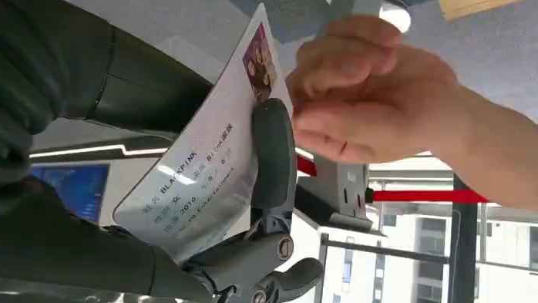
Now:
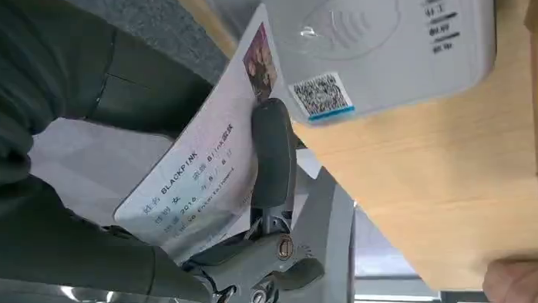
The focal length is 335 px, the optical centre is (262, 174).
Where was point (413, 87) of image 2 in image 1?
out of view
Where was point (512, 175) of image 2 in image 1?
out of view
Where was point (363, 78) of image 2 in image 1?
out of view
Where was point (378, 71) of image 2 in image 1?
out of view
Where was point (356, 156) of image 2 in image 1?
out of view
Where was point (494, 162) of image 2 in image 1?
out of view
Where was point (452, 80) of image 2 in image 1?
out of view
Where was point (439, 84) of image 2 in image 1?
out of view
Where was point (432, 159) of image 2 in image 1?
out of view
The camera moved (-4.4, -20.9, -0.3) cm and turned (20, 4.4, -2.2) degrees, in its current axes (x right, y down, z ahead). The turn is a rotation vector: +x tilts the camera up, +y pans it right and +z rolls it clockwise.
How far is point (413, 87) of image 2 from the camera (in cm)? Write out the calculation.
Same point in image 1: out of view, so can't triangulate
Estimated depth ~ 13.8 cm
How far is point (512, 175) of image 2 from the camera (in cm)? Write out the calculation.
Same point in image 1: out of view, so can't triangulate
Estimated depth ~ 22.5 cm
